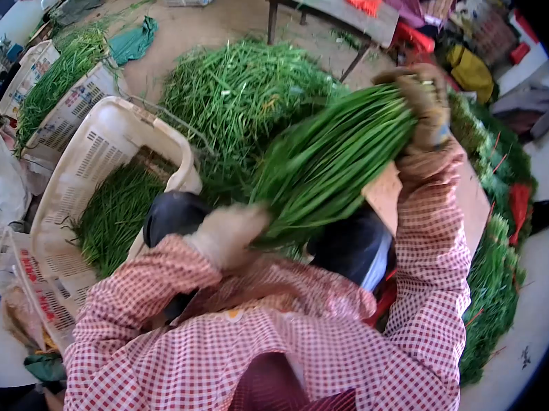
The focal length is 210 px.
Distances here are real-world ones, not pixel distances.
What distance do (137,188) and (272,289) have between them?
737mm

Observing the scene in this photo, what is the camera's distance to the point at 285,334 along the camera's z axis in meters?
0.240

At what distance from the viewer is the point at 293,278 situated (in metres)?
0.422

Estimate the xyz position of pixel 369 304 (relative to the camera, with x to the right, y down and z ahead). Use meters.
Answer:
(0.195, 0.197, 0.365)

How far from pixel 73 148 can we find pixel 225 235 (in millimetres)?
710

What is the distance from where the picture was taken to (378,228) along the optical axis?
409 millimetres

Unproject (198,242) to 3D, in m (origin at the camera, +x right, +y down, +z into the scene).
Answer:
(-0.111, 0.055, 0.299)

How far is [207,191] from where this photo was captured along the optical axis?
782mm

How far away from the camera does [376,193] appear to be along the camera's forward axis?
0.460 metres

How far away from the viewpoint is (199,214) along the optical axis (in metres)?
0.396

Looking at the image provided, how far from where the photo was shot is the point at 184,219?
1.241ft

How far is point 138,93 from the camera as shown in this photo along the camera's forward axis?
0.847m

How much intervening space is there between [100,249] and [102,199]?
8.47 inches

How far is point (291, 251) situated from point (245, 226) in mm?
542

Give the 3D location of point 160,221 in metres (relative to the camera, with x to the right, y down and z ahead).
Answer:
(-0.214, 0.031, 0.361)

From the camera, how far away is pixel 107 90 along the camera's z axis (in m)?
0.649

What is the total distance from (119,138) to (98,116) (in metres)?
0.176

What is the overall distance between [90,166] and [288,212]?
0.809 m
